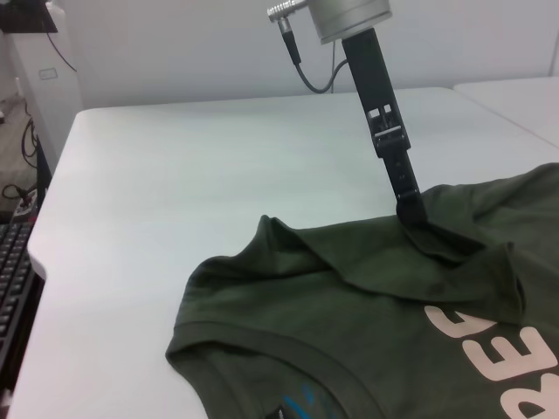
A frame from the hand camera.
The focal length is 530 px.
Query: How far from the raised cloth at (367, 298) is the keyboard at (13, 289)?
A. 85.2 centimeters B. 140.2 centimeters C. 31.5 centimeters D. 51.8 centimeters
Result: D
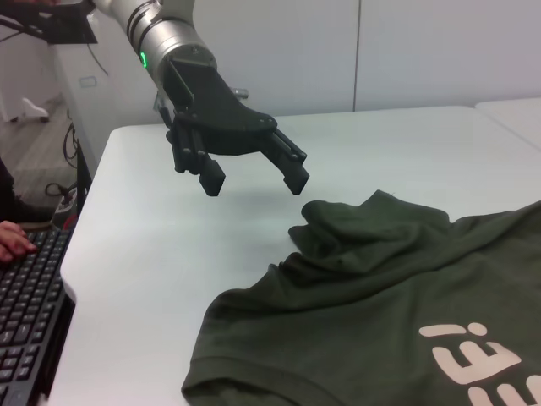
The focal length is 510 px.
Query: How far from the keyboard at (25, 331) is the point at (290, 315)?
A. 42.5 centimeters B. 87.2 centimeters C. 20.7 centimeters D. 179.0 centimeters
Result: A
